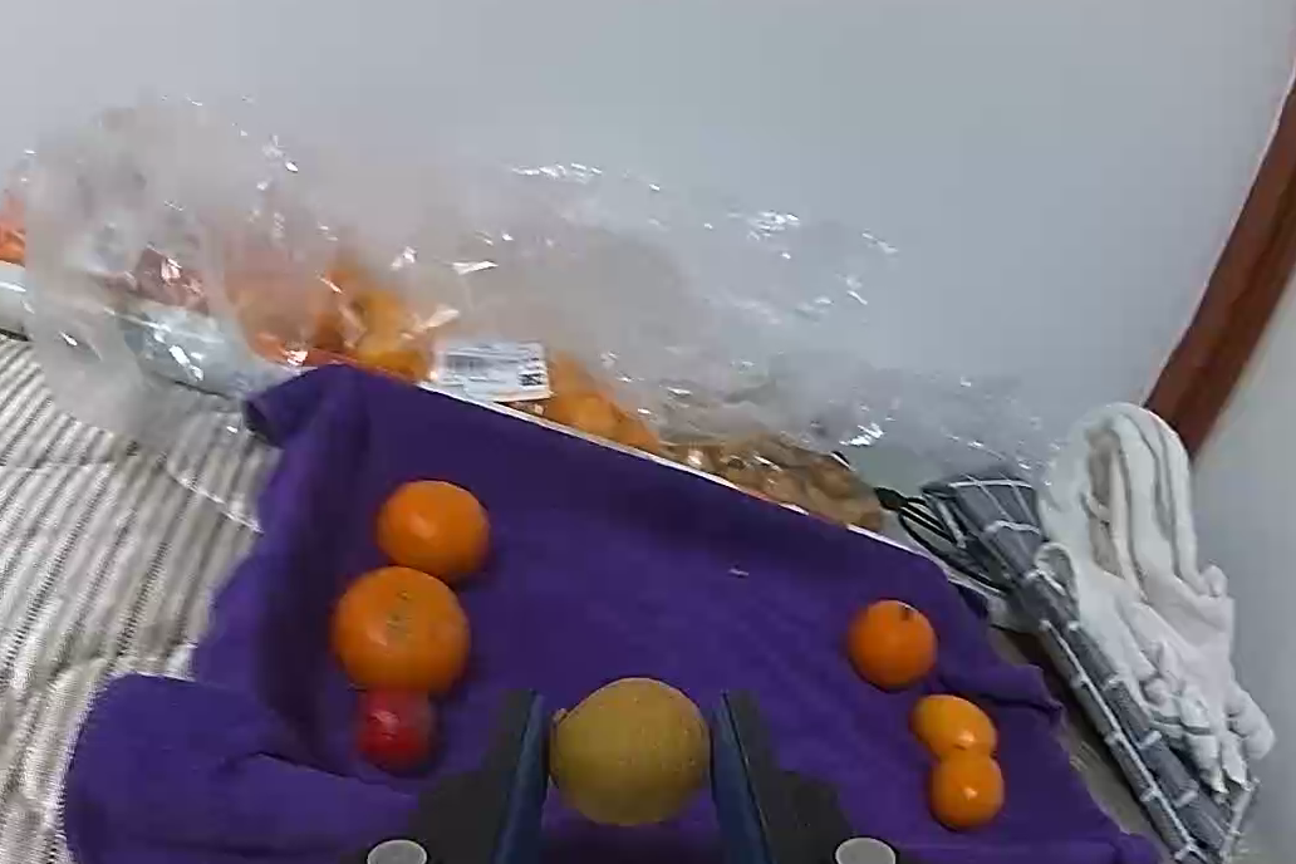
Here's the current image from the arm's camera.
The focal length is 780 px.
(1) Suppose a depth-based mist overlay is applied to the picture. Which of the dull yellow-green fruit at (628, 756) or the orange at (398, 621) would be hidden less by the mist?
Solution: The dull yellow-green fruit
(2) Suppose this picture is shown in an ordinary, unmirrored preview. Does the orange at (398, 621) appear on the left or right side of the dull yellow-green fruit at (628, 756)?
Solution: Left
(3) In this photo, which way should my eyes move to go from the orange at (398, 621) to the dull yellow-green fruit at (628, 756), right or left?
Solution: Right
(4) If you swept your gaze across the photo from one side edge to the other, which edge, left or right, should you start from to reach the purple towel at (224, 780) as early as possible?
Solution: Left
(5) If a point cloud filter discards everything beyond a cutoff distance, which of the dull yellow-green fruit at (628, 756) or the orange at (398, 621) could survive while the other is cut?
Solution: The dull yellow-green fruit
